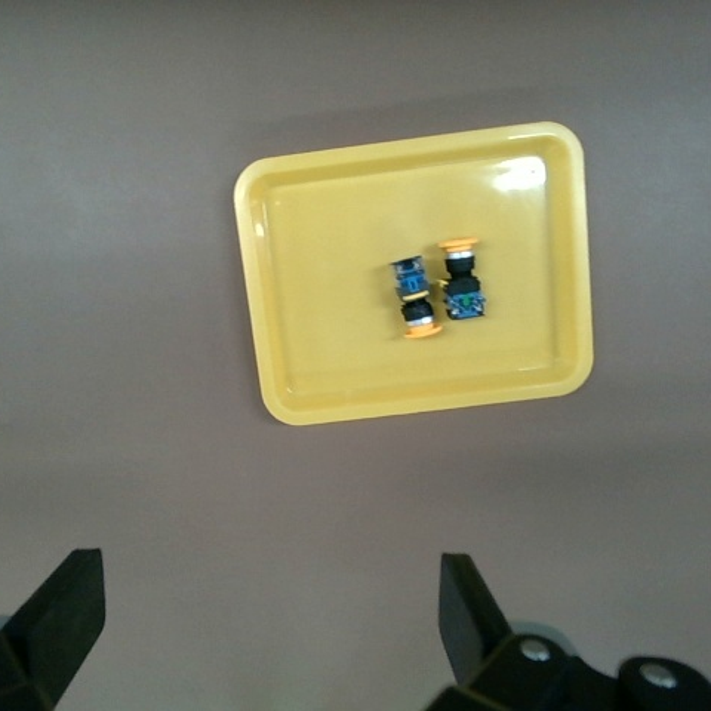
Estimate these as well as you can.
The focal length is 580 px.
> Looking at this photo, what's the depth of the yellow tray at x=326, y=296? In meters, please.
0.593 meters.
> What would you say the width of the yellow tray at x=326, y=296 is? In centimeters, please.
33.7 centimeters.
